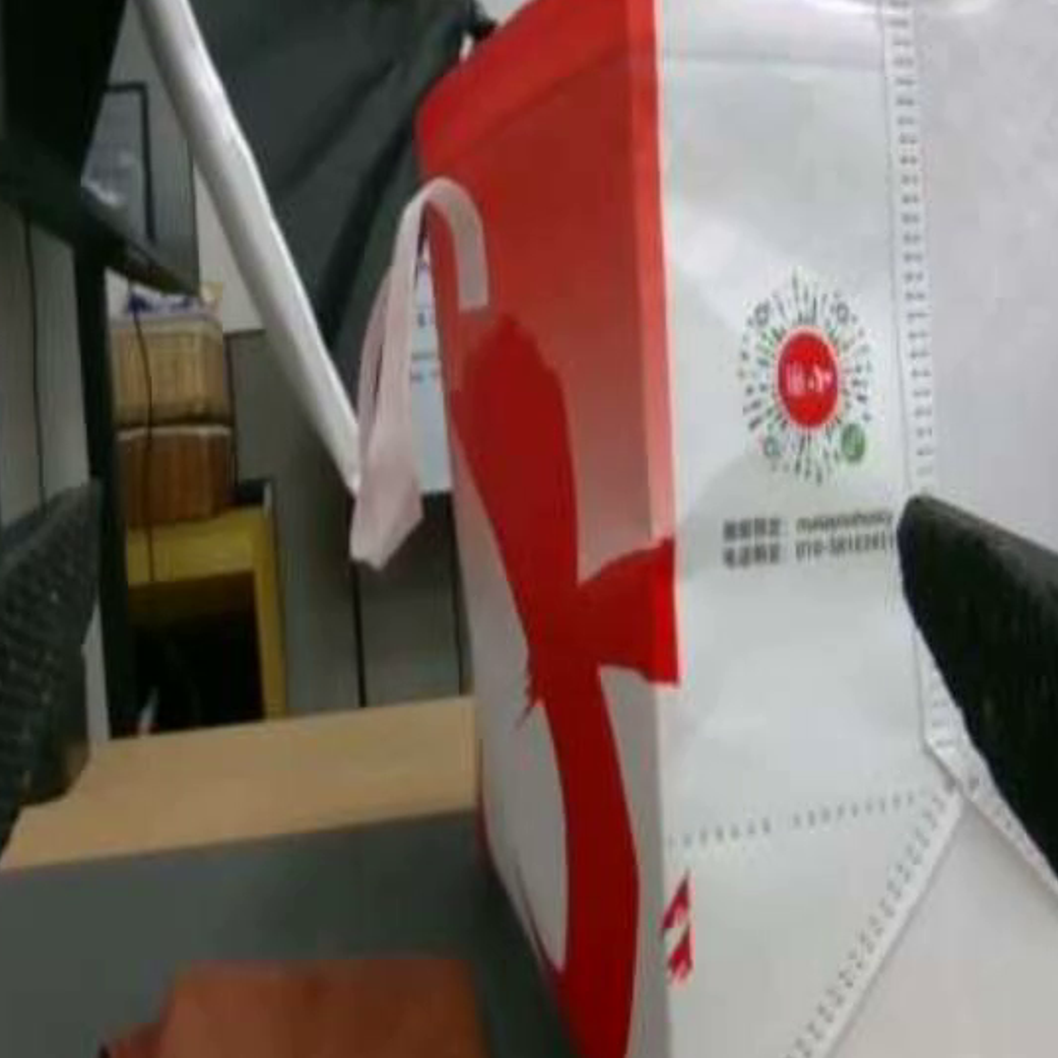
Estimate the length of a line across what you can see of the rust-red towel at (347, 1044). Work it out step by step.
True size ≈ 15.1 cm
Opposite edges: (109, 1044), (485, 1044)
Apparent size = 485 − 109 = 376 px
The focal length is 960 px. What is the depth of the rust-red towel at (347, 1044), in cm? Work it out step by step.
Distance from the camera = focal length × true size ÷ apparent size = 960 × 15.1 ÷ 376 = 38.6 cm
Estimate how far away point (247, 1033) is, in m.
0.355
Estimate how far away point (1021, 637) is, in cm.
10.3
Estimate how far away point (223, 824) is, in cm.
64.7
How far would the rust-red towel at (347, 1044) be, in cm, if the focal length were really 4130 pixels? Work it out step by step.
Distance from the camera = focal length × true size ÷ apparent size = 4130 × 15.1 ÷ 376 = 165.9 cm
